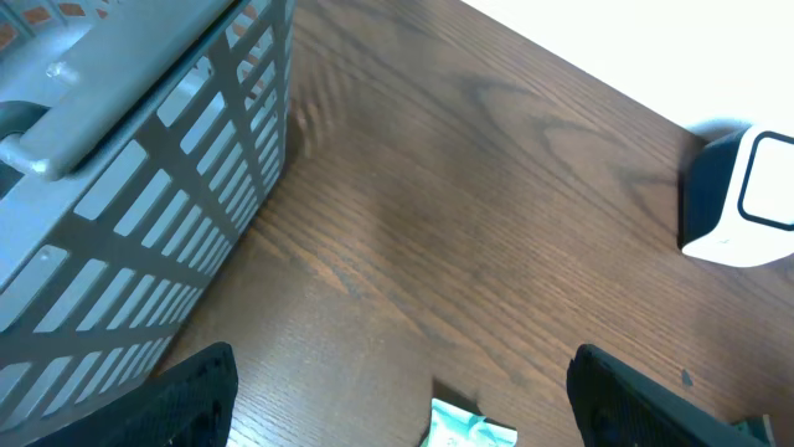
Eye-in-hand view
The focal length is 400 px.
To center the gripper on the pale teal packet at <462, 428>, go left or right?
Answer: Right for the pale teal packet at <462, 428>.
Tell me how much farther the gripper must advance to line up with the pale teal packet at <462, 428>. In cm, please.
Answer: It's 14.0 centimetres.
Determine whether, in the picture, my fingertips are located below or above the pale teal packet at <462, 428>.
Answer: In the picture, the fingertips are above the pale teal packet at <462, 428>.
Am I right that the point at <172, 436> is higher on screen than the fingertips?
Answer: No.
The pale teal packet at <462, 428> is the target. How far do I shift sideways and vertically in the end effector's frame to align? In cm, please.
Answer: Go 4.9 centimetres to the right and 20.8 centimetres down.
